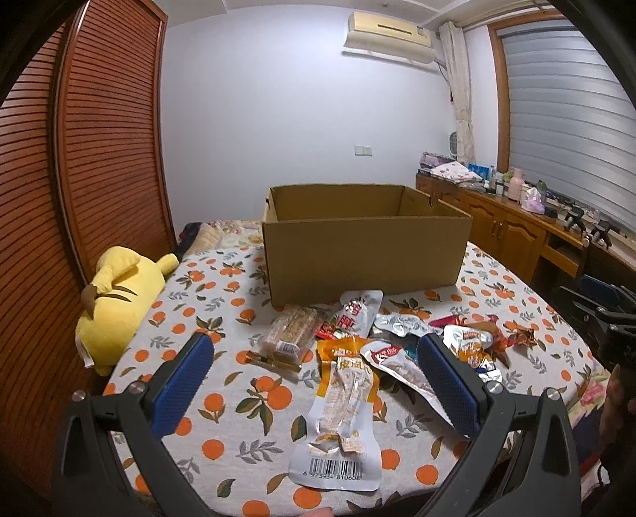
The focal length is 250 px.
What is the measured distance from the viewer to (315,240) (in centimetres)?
28.5

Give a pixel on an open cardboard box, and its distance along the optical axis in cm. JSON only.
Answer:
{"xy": [365, 255], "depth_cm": 30.7}

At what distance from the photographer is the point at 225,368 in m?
0.231

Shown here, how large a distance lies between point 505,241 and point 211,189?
92.27 inches

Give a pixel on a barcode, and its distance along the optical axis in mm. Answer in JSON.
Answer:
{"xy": [336, 469], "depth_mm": 136}

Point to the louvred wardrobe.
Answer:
(79, 159)

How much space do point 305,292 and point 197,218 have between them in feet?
6.987

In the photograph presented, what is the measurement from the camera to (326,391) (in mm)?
205

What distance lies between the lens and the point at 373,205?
51.8cm

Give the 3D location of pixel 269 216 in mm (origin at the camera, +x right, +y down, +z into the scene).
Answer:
(-64, -66, 328)

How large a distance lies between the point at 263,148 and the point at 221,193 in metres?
0.545

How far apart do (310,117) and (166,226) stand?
4.883ft

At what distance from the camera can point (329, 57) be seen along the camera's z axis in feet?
5.190

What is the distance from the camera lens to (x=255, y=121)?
5.847 feet

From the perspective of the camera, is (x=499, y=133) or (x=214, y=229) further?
(x=499, y=133)

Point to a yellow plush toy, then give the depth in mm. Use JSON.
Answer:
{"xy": [119, 302], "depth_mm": 394}

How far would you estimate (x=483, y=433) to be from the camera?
0.042 m

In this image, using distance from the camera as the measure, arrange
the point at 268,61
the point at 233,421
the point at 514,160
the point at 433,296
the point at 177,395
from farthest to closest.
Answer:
the point at 268,61
the point at 514,160
the point at 433,296
the point at 233,421
the point at 177,395

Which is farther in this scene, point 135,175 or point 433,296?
point 135,175

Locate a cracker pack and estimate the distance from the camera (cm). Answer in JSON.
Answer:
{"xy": [290, 334], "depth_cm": 25.0}

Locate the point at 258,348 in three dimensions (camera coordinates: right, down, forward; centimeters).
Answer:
(-6.5, 9.5, 25.8)

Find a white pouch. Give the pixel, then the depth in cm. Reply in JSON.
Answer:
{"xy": [359, 312], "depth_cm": 28.5}

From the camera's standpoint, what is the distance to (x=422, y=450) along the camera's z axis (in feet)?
0.478
